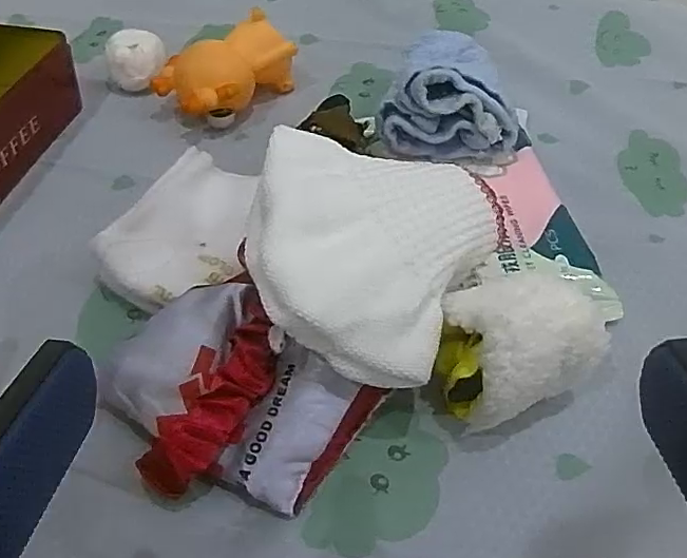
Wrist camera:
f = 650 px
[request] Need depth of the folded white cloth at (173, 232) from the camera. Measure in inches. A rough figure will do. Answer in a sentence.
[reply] From the lens, the folded white cloth at (173, 232) is about 11 inches away.
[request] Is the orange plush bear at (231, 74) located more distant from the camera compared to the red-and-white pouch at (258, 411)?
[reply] yes
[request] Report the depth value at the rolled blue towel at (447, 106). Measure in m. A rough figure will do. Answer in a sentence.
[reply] Measured from the camera, the rolled blue towel at (447, 106) is 0.28 metres away.
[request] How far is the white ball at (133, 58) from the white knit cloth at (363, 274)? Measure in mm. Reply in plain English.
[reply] Straight-line distance, the white ball at (133, 58) to the white knit cloth at (363, 274): 252 millimetres.
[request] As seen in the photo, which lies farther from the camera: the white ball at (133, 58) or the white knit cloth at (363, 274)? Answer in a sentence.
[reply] Of the white ball at (133, 58) and the white knit cloth at (363, 274), the more distant from the viewpoint is the white ball.
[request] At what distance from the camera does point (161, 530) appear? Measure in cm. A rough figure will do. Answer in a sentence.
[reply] From the viewpoint of this photo, point (161, 530) is 21 centimetres away.
